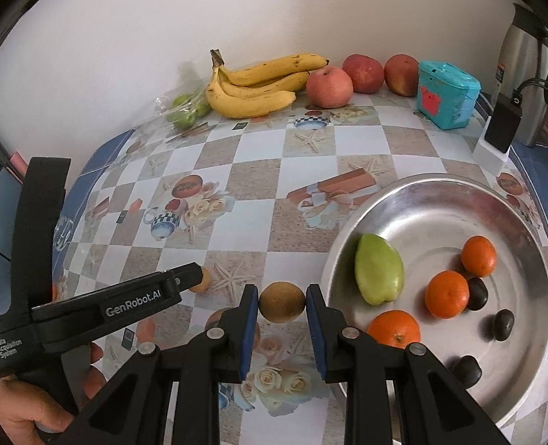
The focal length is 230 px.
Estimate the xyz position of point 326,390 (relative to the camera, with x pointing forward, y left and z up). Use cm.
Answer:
(13.0, -3.9, -12.4)

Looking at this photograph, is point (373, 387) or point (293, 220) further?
point (293, 220)

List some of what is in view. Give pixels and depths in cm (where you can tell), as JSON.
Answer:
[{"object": "steel bowl", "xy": [464, 197], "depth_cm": 15.8}, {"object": "green mango", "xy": [379, 269], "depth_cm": 13.9}, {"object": "brown kiwi", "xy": [282, 301], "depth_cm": 11.4}, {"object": "kettle", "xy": [527, 72]}]

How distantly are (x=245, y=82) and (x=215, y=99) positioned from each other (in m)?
0.061

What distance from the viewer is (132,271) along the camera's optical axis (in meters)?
0.242

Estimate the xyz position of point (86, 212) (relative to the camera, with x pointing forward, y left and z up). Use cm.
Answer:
(36.3, 40.6, 2.8)

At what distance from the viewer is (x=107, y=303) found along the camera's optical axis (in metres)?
0.074

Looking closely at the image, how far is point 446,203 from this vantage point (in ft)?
0.553

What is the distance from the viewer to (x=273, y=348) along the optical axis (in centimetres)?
15.9

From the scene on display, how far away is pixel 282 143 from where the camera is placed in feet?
0.930

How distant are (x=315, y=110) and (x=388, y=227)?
22.6cm

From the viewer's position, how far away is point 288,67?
316mm

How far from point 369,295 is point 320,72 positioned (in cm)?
31.0

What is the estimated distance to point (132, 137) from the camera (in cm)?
48.8

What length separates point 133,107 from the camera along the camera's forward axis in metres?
0.484

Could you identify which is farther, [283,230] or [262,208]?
[262,208]

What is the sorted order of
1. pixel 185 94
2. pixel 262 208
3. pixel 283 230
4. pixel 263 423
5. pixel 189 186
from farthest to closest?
pixel 185 94 → pixel 189 186 → pixel 262 208 → pixel 283 230 → pixel 263 423

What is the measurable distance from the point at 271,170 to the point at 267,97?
0.142 metres
